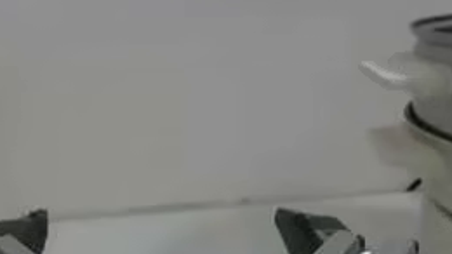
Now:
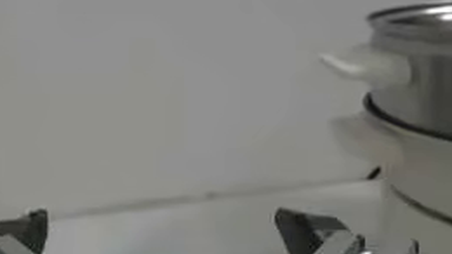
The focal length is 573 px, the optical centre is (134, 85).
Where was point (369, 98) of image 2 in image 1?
[410, 108]
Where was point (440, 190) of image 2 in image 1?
out of view
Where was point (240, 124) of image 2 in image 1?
[276, 131]
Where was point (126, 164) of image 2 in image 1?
[159, 167]
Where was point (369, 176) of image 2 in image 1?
[409, 188]
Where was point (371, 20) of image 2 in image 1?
[415, 27]
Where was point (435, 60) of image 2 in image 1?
out of view
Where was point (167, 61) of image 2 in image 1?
[204, 66]
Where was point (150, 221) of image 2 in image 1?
[182, 226]
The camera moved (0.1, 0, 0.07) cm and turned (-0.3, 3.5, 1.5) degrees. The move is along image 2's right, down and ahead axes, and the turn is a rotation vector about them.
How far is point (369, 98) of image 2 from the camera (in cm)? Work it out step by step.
In image 1: (410, 108)
Lens distortion: small
Without the rotation = (410, 108) rotated by (0.3, -3.5, -1.5) degrees = (368, 98)
Disparity in x = 368 - 369 = -1 px, too small to triangulate
Estimated depth ≈ 46.7 cm
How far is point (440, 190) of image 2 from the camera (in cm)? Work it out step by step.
In image 1: out of view, so can't triangulate
Estimated depth ≈ 38.8 cm
